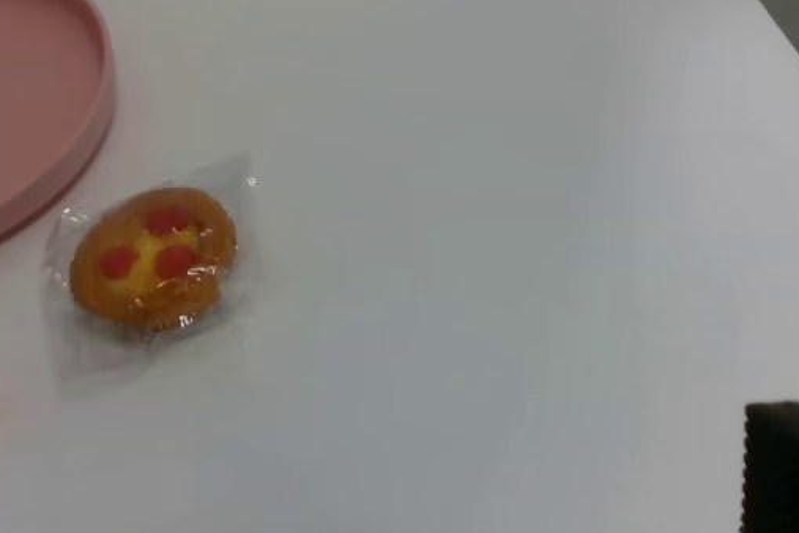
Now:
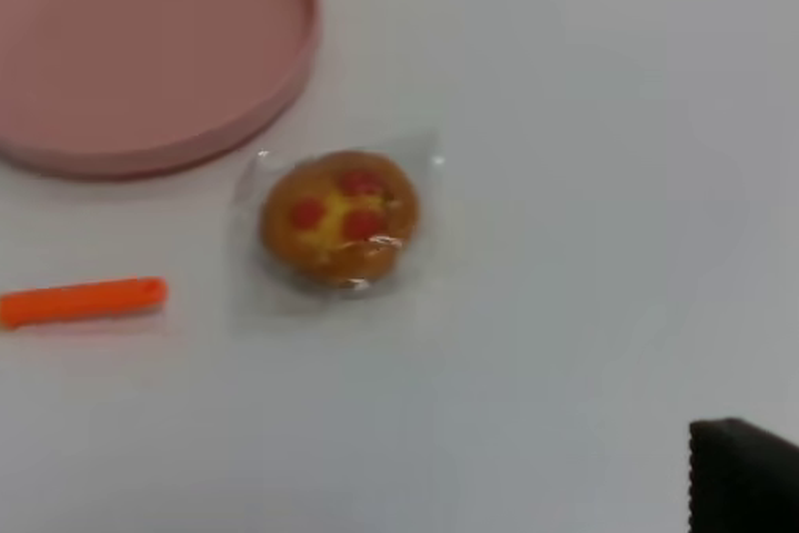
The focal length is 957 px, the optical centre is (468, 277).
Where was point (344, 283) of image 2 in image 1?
[166, 324]
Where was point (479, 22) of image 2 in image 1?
[278, 41]
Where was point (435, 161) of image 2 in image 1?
[249, 182]
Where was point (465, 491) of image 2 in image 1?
[322, 511]
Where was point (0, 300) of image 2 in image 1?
out of view
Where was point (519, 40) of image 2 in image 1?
[320, 53]
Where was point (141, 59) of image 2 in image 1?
out of view
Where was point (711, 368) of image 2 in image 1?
[547, 343]
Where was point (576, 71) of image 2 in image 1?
[380, 76]
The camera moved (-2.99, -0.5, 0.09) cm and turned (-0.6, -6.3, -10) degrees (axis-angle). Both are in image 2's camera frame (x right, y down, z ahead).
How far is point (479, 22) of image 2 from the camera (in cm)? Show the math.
Match in image 1: (278, 41)
Lens distortion: small
Without the rotation = (278, 41) rotated by (0.6, 6.3, 10) degrees = (429, 14)
Parallax in x = 429 - 479 = -50 px
Pixels from centre = 429 - 468 = -39 px
Depth = (focal length · move right - pixels from centre · move ahead) / parallax = (957 · (-2.99) - (-39) · 0.09) / (-50) = (-2861.43 - (-3.51)) / (-50) = -2857.92 / (-50) = 57.2 cm
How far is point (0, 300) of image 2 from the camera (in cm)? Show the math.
Match in image 1: out of view, so can't triangulate
Estimated depth ≈ 44.6 cm
